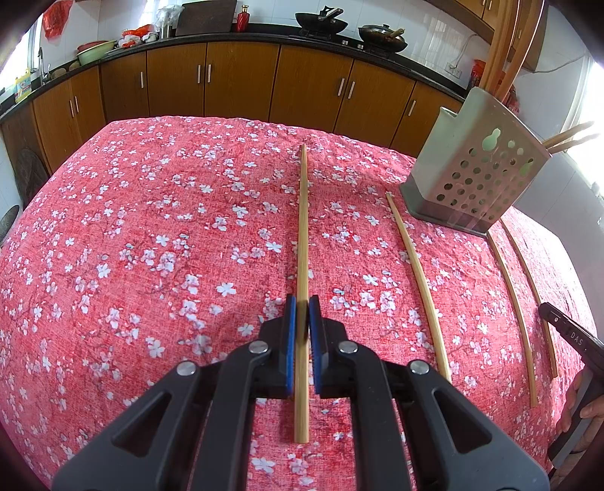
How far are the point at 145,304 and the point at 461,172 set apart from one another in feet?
0.856

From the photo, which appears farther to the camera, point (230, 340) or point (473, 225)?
point (473, 225)

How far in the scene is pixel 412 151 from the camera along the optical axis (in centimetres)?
130.8

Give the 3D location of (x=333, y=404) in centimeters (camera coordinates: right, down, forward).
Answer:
(1.6, 8.1, 9.9)

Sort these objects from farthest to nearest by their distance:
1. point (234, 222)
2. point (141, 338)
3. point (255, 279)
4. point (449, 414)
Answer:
point (234, 222), point (255, 279), point (141, 338), point (449, 414)

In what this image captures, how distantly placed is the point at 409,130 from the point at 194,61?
129.6 centimetres

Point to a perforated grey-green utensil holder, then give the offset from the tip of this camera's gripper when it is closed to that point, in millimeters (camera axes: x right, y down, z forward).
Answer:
(479, 166), offset (162, -107, 24)

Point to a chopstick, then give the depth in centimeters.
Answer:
(302, 226), 16.8 centimeters

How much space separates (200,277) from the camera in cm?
12.9

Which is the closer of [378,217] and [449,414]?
[449,414]

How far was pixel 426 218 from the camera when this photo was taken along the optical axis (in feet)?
0.690

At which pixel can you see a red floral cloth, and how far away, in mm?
(150, 226), 144 mm

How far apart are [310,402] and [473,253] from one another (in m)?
0.220

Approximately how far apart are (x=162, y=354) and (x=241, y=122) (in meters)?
0.277

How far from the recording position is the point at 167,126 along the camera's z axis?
0.239 metres

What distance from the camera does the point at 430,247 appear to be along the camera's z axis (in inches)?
7.42

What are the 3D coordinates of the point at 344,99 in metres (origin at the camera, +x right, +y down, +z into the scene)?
(0.233, -0.801, 1.066)

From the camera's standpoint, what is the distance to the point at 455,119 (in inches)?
5.57

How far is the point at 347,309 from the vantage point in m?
0.136

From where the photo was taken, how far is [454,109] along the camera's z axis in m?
1.025
